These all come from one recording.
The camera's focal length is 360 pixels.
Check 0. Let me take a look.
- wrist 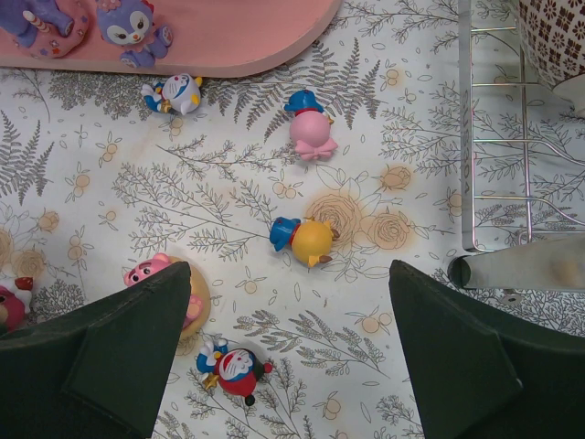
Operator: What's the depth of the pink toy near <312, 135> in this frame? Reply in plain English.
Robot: Its depth is about 25.4cm.
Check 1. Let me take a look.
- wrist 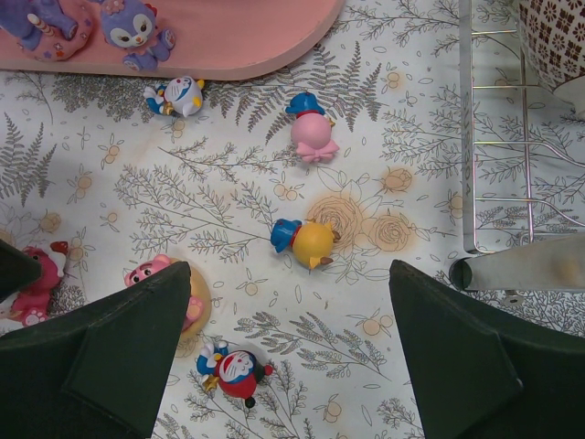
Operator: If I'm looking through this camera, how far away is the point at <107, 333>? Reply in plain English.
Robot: The depth is 8.3cm.
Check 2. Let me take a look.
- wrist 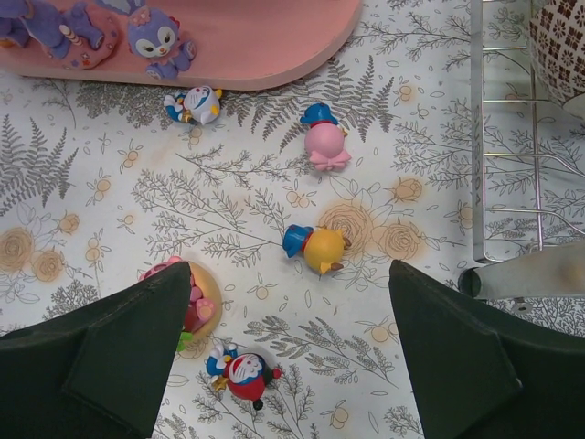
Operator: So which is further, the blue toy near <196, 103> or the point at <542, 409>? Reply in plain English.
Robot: I think the blue toy near <196, 103>.
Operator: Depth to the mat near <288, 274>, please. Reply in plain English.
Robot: About 26.8cm from the camera.
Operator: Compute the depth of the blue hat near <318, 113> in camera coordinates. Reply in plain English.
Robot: About 27.2cm from the camera.
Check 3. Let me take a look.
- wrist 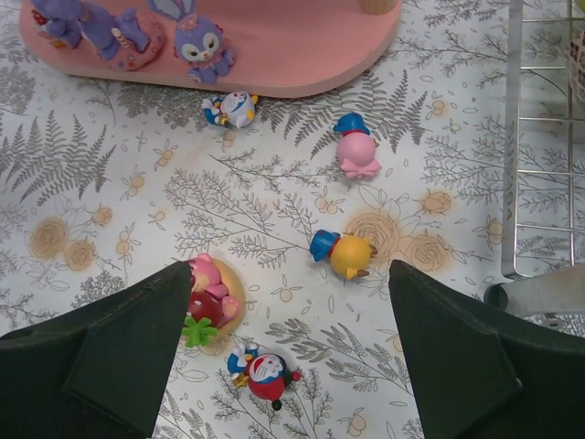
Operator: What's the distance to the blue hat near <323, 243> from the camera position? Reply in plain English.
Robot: Estimated at 25.4cm.
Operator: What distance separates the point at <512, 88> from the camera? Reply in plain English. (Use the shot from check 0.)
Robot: Somewhere near 26.1cm.
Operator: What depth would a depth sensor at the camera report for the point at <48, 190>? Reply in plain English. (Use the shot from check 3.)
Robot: Depth: 34.3cm.
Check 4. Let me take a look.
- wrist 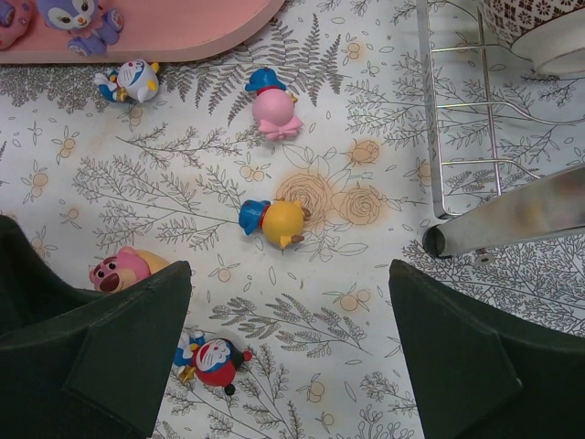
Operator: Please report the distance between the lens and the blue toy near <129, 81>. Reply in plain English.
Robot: Roughly 26.1cm from the viewpoint.
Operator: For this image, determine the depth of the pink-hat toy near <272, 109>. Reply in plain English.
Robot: Maybe 24.5cm.
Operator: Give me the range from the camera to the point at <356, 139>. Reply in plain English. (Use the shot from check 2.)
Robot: About 28.4cm from the camera.
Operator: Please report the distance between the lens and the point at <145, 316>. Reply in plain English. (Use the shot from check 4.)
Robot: Approximately 10.4cm.
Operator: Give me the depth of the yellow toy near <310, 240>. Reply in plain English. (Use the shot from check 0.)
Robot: The yellow toy near <310, 240> sits about 23.7cm away.
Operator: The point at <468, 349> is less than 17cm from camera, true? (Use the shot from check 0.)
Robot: Yes.
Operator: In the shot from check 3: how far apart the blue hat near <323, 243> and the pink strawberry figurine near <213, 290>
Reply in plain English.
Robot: 8.2cm or so.
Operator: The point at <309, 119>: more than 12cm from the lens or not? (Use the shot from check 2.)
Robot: Yes.
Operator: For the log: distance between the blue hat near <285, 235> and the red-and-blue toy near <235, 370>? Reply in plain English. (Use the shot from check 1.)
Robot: It's about 9.3cm.
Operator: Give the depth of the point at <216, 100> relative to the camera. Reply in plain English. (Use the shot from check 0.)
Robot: 29.6cm from the camera.
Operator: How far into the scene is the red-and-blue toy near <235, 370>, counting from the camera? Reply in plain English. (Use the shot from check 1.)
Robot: 22.8cm, roughly.
